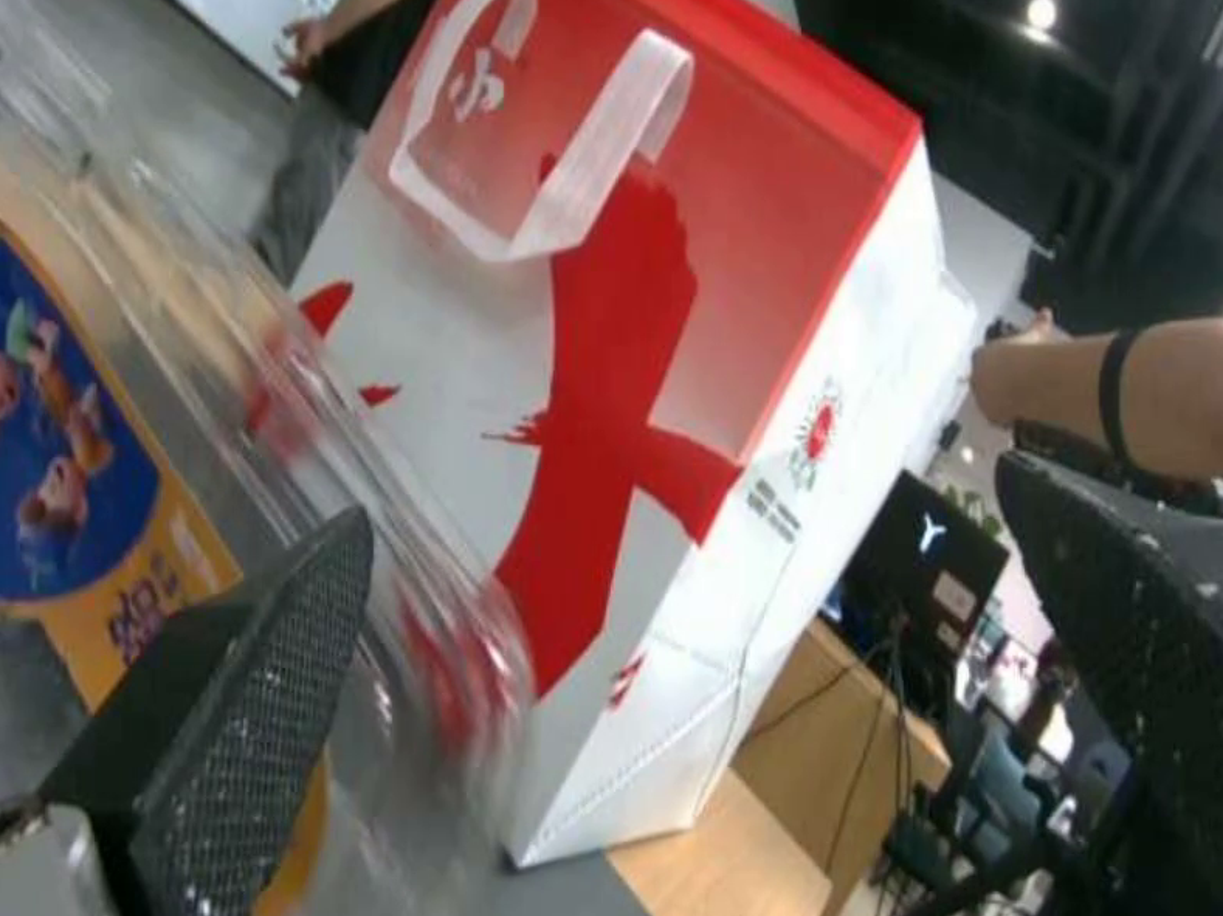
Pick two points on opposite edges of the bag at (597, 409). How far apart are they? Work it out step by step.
Physical span ≈ 33.2 cm
Edge pixels: (319, 237), (843, 562)
Apparent span = √((843 − 319)² + (562 − 237)²) = 617 px
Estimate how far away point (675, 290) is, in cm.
32.4
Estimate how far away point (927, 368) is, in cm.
42.0
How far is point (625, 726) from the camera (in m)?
0.336
